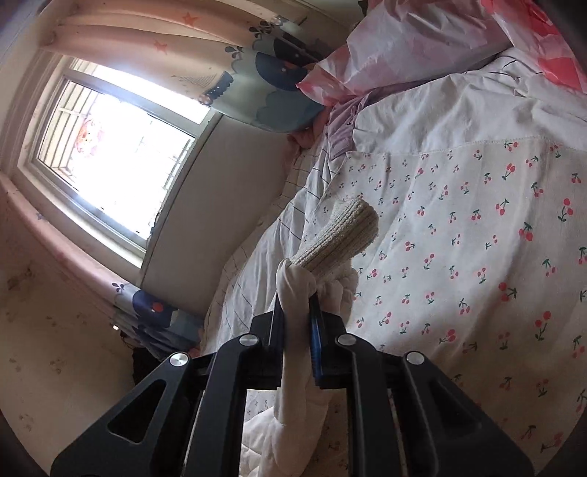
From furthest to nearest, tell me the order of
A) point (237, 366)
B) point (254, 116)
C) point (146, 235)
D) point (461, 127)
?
point (146, 235), point (254, 116), point (461, 127), point (237, 366)

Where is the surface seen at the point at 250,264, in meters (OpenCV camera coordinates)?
(-0.122, 0.076, 0.642)

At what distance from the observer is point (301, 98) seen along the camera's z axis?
2.359 feet

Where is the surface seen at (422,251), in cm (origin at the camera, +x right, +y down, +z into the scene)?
(13.0, 1.3, 19.9)

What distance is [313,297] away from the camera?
0.356 feet

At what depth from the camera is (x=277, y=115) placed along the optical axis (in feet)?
2.42

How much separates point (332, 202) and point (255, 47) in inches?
29.53

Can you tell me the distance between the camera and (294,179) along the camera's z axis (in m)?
0.73

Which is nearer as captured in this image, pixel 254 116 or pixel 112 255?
pixel 254 116

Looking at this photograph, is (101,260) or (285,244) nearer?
(285,244)

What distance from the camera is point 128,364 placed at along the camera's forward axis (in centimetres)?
105.2

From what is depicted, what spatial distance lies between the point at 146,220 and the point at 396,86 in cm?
130.8

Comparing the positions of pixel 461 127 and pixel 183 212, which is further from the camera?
pixel 183 212

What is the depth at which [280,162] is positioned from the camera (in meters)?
0.91

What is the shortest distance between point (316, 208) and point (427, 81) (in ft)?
1.06

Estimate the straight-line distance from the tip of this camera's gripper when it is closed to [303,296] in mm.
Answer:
27

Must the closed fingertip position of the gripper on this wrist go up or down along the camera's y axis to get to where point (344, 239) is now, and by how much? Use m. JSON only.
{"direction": "up", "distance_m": 0.036}

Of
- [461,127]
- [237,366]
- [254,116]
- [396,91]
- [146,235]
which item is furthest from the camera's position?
[146,235]

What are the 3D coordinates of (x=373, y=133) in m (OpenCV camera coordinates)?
(0.143, -0.184, 0.348)

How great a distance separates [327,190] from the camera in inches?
17.27

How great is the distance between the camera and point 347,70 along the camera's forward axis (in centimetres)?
32.8

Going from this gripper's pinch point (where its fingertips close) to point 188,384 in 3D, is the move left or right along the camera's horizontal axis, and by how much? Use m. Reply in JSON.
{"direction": "left", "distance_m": 0.034}

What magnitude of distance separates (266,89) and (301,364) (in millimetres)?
868

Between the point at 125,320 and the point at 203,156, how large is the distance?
0.92 m

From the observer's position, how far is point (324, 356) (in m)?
0.07

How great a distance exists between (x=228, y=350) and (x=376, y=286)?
0.22m

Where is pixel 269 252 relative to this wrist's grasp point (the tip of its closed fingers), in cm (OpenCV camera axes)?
(-6.0, -0.1, 44.7)
